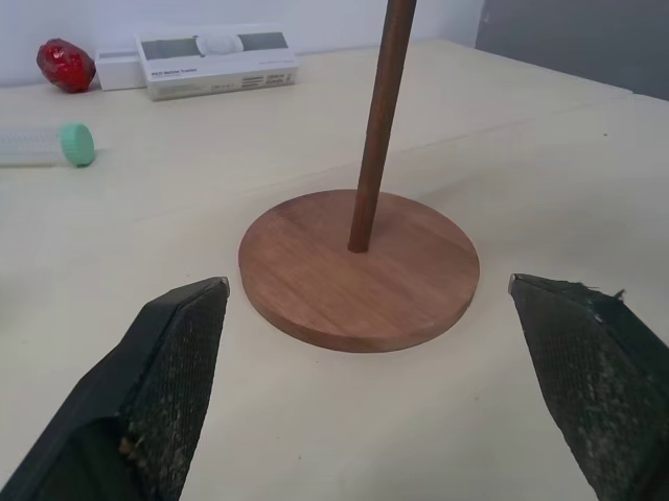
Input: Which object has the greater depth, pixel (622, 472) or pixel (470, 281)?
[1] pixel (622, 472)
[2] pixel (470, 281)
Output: 2
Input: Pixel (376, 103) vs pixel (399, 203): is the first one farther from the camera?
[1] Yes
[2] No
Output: 2
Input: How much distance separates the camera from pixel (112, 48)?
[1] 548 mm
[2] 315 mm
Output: 1
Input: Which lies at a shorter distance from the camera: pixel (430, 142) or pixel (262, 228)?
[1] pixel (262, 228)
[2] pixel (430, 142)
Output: 1
